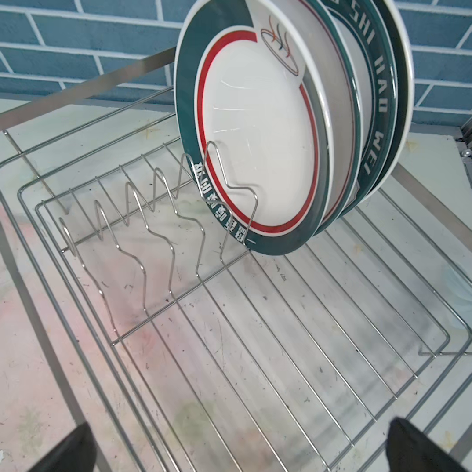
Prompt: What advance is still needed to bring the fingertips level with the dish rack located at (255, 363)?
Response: I'd say 16.9 cm.

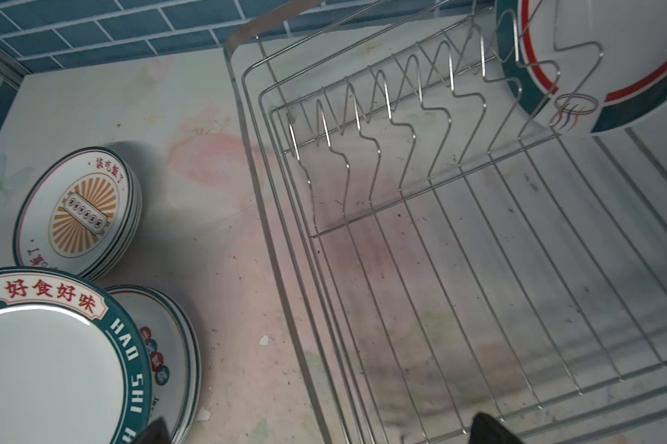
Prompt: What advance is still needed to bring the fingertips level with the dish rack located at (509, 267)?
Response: I'd say 19.2 cm.

